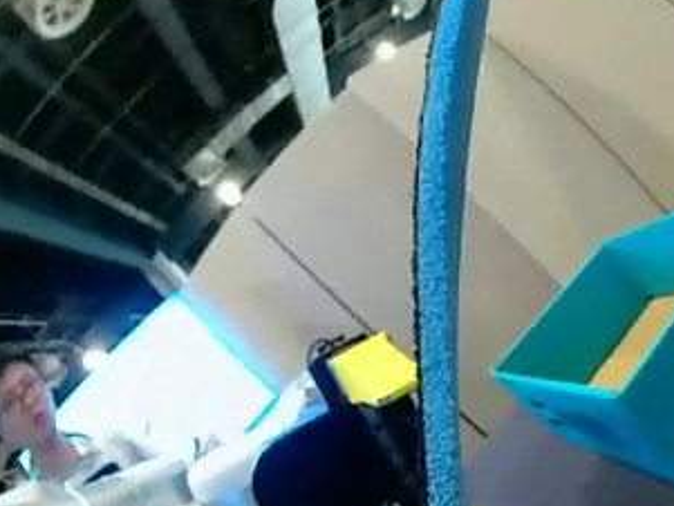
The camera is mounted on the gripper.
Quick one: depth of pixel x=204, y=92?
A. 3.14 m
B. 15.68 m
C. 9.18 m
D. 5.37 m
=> D.
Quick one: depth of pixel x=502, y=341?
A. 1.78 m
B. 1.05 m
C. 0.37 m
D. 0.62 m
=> A.
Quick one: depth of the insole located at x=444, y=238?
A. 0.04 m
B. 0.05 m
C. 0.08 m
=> C.
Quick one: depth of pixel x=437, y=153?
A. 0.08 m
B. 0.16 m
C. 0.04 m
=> A.
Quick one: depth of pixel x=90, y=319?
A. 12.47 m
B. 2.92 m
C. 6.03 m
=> C.
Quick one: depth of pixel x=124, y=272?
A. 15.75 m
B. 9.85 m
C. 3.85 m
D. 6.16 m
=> D.
